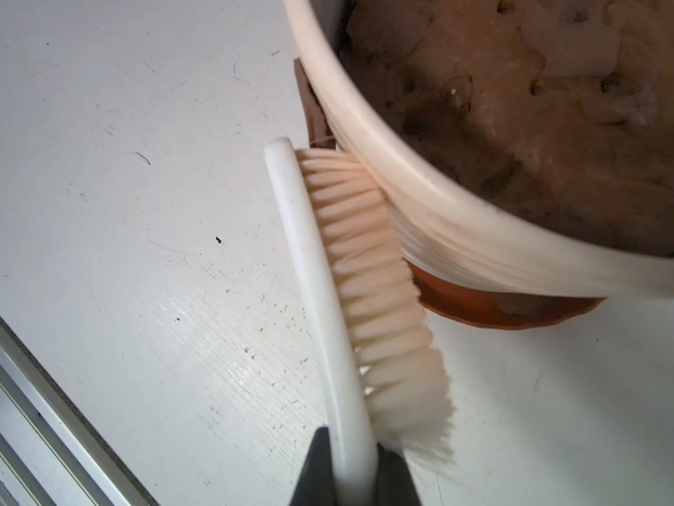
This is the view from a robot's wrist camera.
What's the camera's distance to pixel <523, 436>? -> approximately 23 centimetres
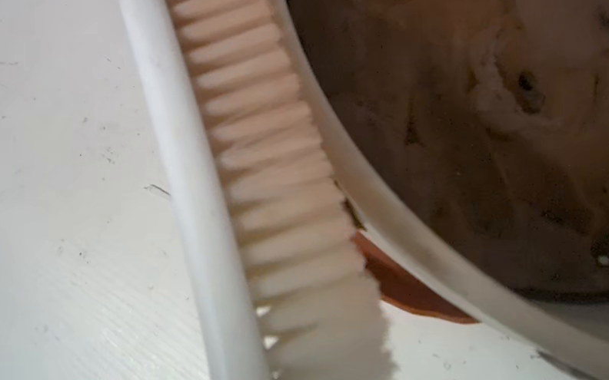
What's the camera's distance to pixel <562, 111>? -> approximately 17 centimetres
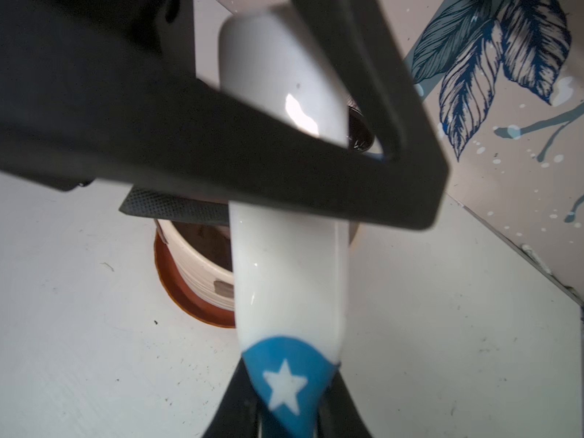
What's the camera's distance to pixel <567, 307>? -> approximately 53 centimetres
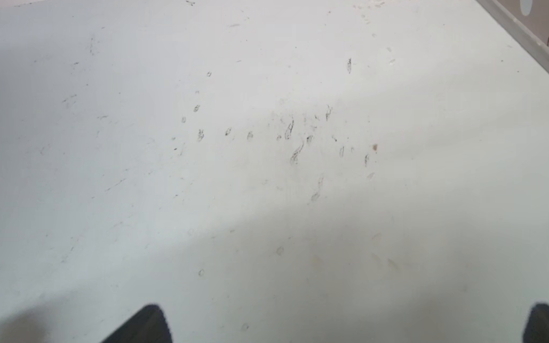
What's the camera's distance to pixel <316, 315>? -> approximately 18 centimetres
